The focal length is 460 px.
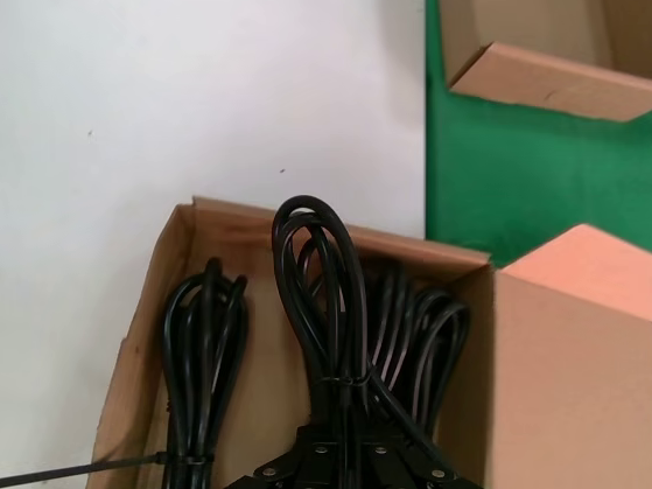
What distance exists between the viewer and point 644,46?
38.2 cm

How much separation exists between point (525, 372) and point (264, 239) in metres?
0.185

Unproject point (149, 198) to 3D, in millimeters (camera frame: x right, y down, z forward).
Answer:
(-114, -29, 297)

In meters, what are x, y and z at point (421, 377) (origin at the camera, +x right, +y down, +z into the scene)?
(0.054, 0.076, 0.257)

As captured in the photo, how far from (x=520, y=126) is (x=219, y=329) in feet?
0.952

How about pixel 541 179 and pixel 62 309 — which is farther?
pixel 541 179

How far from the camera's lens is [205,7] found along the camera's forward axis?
13.38 inches

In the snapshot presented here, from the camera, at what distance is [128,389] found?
22.5 centimetres

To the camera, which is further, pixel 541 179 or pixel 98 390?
pixel 541 179

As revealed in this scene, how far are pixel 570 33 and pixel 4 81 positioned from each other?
44.6cm

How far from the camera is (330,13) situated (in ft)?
1.192

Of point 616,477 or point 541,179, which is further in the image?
point 541,179

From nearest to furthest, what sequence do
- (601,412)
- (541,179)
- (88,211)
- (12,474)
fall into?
(12,474), (88,211), (601,412), (541,179)

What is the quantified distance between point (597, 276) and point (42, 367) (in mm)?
355

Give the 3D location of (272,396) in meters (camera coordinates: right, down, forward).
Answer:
(-0.033, 0.094, 0.280)

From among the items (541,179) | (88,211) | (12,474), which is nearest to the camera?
(12,474)

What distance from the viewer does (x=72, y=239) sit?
280 millimetres

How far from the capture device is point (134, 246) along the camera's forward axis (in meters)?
0.287

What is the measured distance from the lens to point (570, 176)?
0.376 meters

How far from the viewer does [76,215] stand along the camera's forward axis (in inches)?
11.18

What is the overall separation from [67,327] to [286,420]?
0.463 feet

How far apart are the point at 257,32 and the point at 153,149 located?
4.77 inches

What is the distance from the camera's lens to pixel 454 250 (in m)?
0.285
